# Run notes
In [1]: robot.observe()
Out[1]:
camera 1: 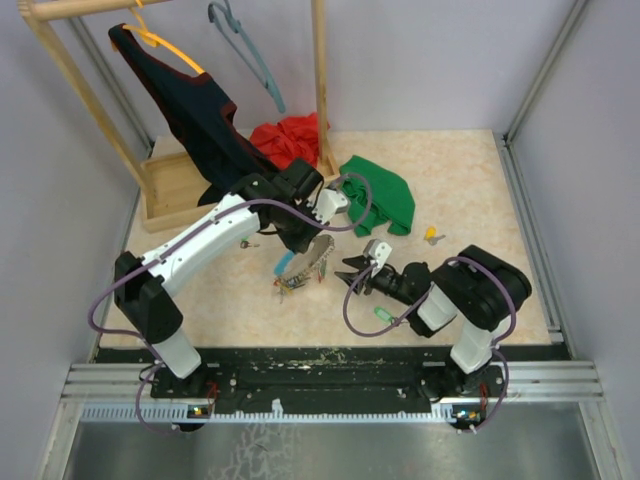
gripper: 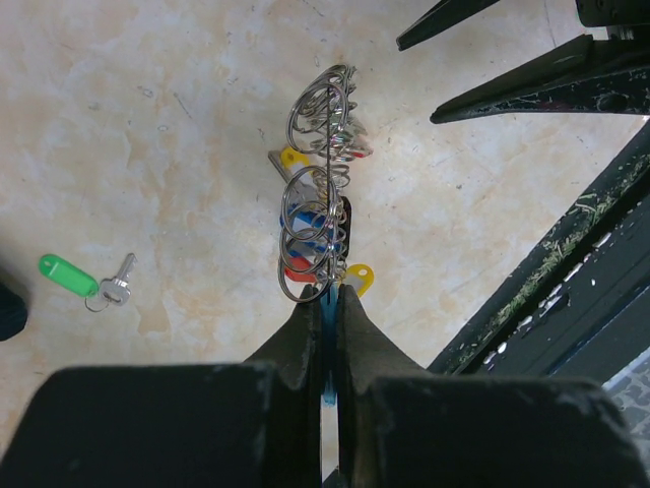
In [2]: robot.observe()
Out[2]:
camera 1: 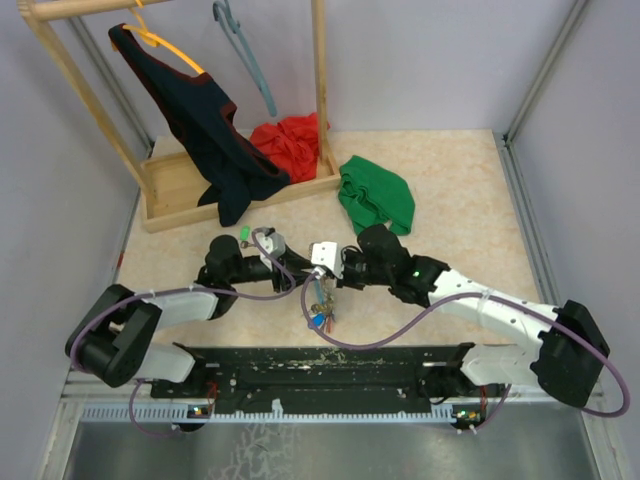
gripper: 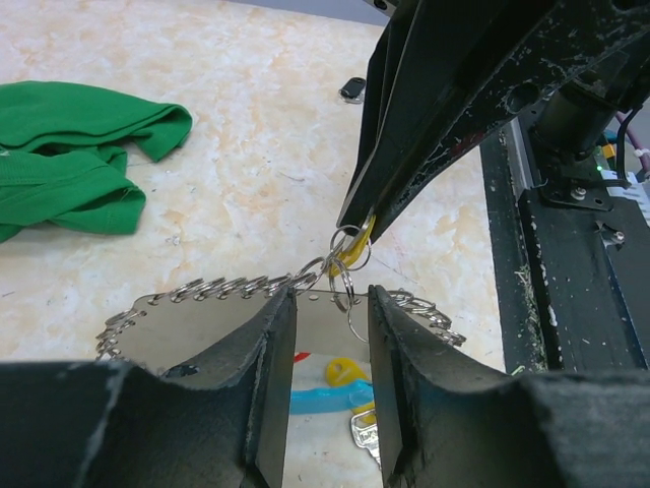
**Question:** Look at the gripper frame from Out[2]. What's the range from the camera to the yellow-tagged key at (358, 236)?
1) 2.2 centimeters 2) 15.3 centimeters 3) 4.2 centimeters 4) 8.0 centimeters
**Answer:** 2) 15.3 centimeters

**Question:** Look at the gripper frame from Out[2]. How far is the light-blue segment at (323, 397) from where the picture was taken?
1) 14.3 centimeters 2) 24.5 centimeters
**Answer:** 2) 24.5 centimeters

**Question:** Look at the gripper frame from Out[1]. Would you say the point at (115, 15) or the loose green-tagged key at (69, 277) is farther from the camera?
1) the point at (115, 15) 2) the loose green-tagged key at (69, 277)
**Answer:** 2) the loose green-tagged key at (69, 277)

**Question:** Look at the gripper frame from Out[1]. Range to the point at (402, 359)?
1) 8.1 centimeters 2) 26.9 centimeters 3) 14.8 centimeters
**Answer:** 1) 8.1 centimeters

